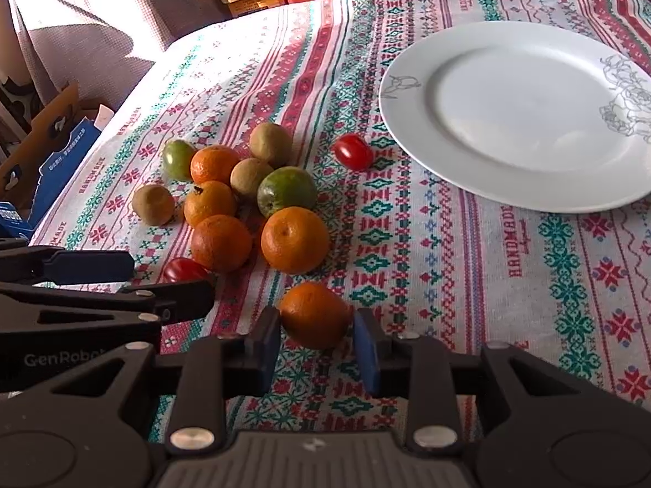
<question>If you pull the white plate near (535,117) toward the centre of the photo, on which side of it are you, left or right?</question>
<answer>left</answer>
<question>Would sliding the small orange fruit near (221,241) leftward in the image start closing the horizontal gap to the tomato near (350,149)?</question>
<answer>no</answer>
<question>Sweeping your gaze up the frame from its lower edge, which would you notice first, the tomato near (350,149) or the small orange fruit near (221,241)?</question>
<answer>the small orange fruit</answer>
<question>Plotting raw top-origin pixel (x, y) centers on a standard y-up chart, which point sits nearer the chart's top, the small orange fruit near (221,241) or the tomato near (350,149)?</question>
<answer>the small orange fruit</answer>
